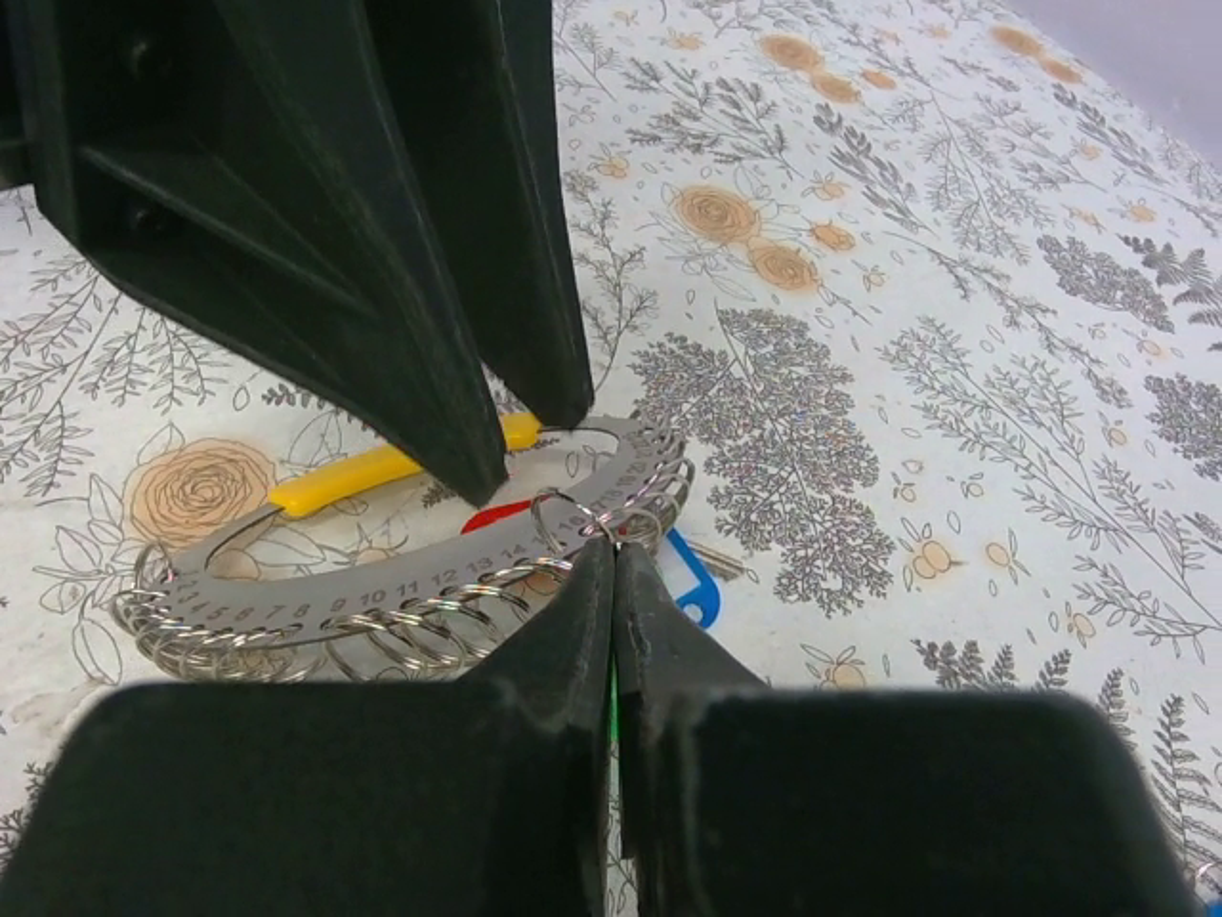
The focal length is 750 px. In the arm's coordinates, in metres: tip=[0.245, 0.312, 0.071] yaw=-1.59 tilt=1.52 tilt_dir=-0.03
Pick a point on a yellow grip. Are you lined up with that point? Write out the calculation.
Yellow grip: pixel (340, 478)
Spot straight below the gripper: (571, 679)
Error right in the image ≈ -0.069 m
Error up in the image ≈ 0.049 m
Image right, in the arm's axes = (cos(yaw), sin(yaw)) = (cos(-1.59), sin(-1.59)) = (-0.019, -1.000)
Image up, in the arm's axes = (-sin(yaw), cos(yaw)) = (1.000, -0.019)
Move = error right × image right + error up × image up = -0.069 × (-0.019, -1.000) + 0.049 × (1.000, -0.019) = (0.050, 0.068) m
Goal = tip + move = (0.245, 0.312) + (0.050, 0.068) = (0.295, 0.380) m
Length of the move = √(0.050² + 0.068²) = 0.084 m
Lined up (within 0.02 m)? 0.084 ≥ 0.02, so no
